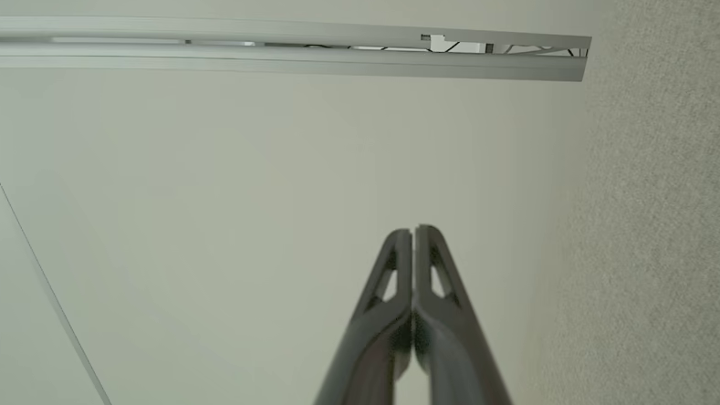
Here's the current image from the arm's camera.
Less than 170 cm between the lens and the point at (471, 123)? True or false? true
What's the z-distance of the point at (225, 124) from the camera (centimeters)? Its depth is about 78.4 cm.
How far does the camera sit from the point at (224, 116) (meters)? Its depth is about 0.778 m.
